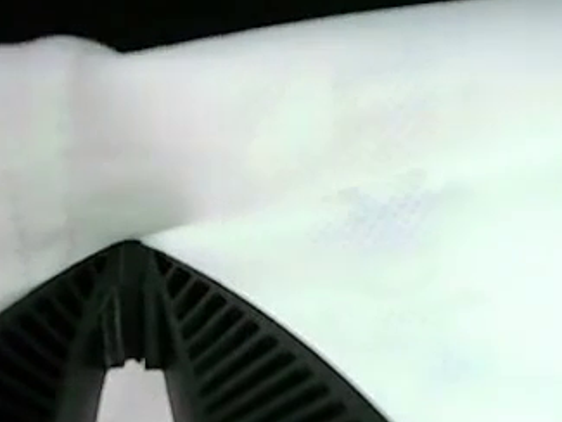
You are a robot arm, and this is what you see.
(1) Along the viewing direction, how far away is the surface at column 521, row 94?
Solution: 14.0 cm
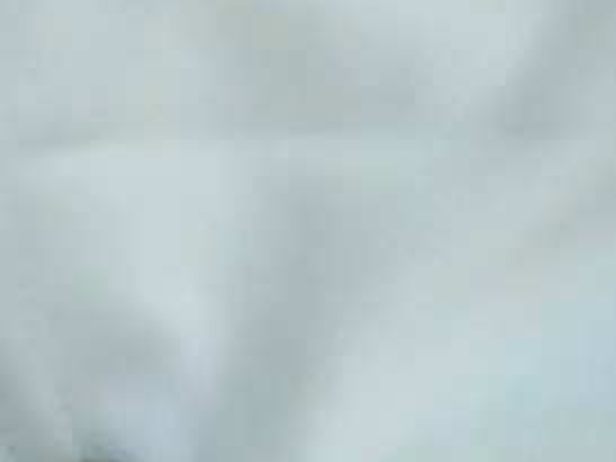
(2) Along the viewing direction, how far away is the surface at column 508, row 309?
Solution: 15.4 cm
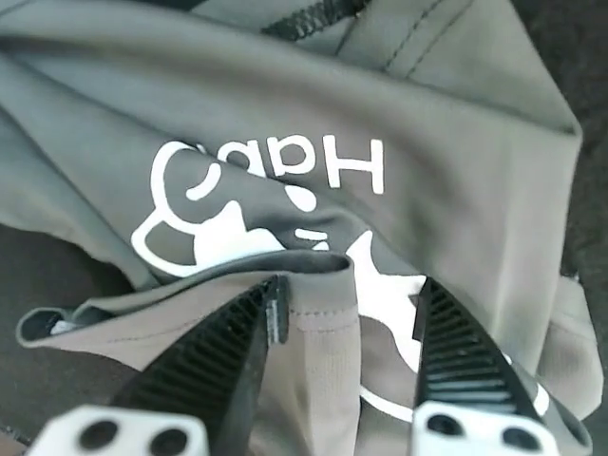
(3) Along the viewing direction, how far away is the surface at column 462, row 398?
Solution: 8.3 cm
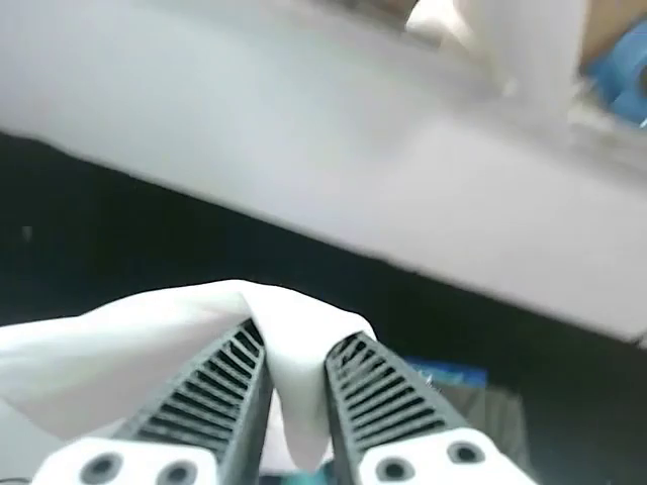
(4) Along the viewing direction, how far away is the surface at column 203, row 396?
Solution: 9.3 cm
